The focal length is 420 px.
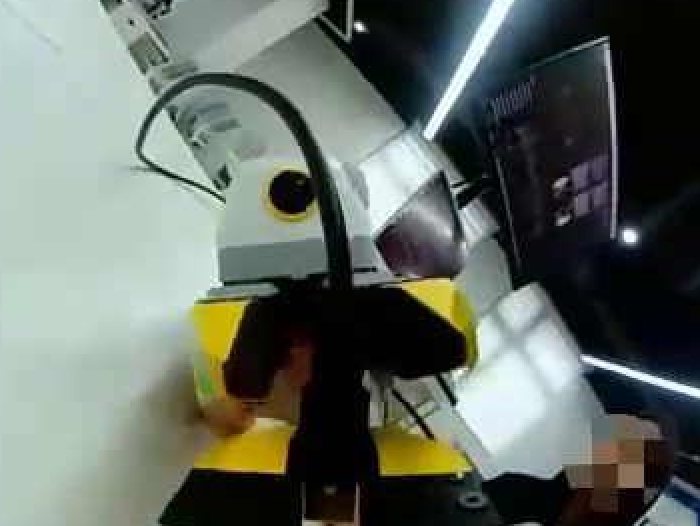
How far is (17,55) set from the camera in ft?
0.682

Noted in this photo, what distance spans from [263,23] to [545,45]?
273.7 cm

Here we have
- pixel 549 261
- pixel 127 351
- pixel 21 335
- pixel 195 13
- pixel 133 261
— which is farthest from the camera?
pixel 195 13

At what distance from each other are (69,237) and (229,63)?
4401 mm

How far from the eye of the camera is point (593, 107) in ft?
2.624

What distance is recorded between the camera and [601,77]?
74.6 centimetres

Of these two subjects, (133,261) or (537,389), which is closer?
(133,261)

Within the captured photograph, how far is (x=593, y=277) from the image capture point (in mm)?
3791

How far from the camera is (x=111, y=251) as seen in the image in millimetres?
226

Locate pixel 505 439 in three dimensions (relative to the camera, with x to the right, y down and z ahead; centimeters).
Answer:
(180.4, 206.2, 436.8)

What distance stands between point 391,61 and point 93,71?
4706mm

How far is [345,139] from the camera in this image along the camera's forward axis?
5131 mm

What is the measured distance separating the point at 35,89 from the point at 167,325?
196mm

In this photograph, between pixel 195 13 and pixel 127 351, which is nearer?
pixel 127 351

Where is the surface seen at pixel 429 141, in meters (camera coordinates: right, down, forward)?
(0.995, -1.492, 5.016)

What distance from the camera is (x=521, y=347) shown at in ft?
14.875

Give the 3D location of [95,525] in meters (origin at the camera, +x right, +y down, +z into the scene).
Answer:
(-0.079, 0.088, 0.098)

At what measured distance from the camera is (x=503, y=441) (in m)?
4.362

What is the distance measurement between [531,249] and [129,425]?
1117 millimetres

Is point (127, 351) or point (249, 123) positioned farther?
point (249, 123)

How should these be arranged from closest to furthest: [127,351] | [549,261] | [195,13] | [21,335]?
[21,335] → [127,351] → [549,261] → [195,13]

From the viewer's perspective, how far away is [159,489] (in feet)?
0.465

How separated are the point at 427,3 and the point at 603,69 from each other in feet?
10.431
